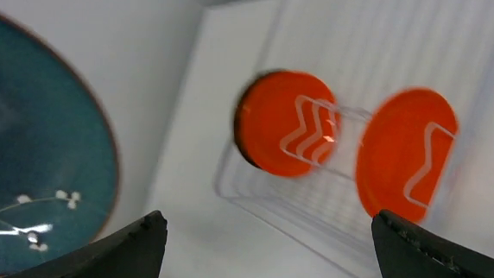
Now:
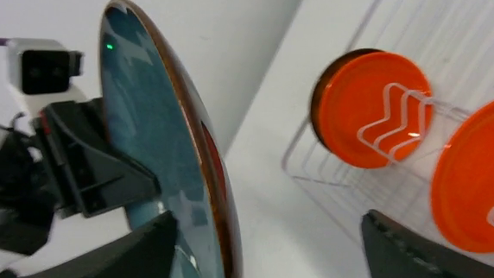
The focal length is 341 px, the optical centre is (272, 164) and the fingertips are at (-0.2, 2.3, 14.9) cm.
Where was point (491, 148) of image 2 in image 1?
[395, 138]
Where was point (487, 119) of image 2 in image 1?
[387, 114]
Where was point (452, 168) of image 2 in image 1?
[369, 161]
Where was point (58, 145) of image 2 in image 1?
out of view
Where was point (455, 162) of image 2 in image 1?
[370, 155]
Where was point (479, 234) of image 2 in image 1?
[401, 211]
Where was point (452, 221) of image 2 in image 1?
[379, 206]
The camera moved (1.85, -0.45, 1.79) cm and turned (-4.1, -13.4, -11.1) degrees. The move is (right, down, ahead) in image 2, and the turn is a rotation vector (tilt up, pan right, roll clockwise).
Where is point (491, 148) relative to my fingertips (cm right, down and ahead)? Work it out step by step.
Match in image 1: (395, 138)
Lens distortion: small, but the parallax is too slight for a reliable depth
Depth ≈ 28.5 cm
Right of the camera ≈ 18.6 cm
Down from the camera ≈ -1.3 cm
From the fingertips = (right, down, depth) - fingertips = (18.6, -1.3, 28.5) - (-0.2, 2.3, 14.9) = (18.8, -3.6, 13.6) cm
Between the fingers? no
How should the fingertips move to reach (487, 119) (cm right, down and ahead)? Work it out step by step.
Match in image 1: (387, 114)
Lens distortion: small, but the parallax is too slight for a reliable depth
Depth ≈ 27.4 cm
Right of the camera ≈ 17.5 cm
Down from the camera ≈ -3.7 cm
From the fingertips = (right, down, depth) - fingertips = (17.5, -3.7, 27.4) - (-0.2, 2.3, 14.9) = (17.7, -6.0, 12.5) cm
Between the fingers? no
